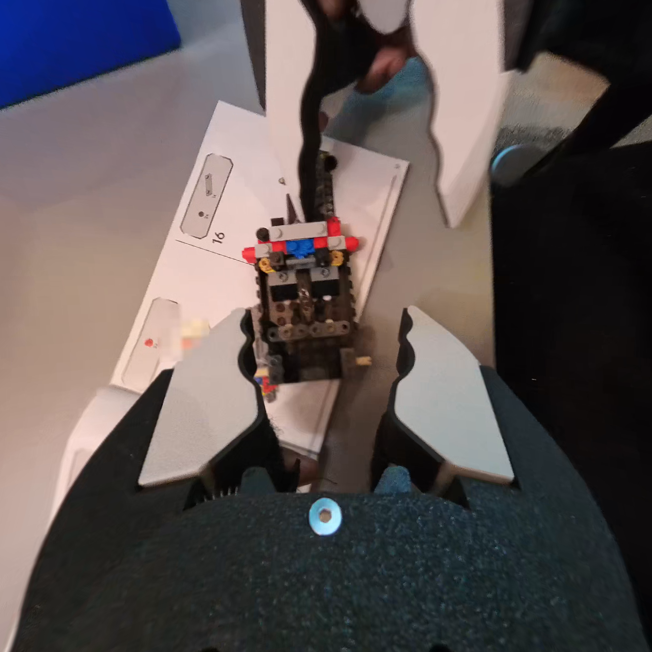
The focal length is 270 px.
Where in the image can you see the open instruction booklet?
(218,282)

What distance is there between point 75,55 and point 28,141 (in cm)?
6.1

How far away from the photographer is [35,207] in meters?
0.17

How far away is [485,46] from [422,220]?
0.09 metres

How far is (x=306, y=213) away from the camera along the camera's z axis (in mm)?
158

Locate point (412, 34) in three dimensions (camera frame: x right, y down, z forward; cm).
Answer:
(3.1, -10.4, 9.7)

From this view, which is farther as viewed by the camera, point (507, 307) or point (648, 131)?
point (648, 131)

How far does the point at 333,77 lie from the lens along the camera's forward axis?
131 mm

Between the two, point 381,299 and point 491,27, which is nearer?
point 491,27

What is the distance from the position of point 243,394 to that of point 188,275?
118 mm

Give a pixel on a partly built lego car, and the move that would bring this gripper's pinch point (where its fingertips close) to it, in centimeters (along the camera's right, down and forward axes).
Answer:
(305, 300), offset (-1.1, -0.6, 1.1)

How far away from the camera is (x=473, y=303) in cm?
17.1

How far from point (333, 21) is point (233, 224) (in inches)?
4.21

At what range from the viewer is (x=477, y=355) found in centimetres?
16.8

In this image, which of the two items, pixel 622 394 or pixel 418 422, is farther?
pixel 622 394

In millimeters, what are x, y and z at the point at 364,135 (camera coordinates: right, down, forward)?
(25, -125, 179)

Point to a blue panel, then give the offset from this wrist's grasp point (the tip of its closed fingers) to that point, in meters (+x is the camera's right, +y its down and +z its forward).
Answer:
(70, 46), offset (-0.146, -0.152, 0.013)

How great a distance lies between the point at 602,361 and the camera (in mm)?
167

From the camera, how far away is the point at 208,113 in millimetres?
178

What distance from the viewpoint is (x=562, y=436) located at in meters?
0.17
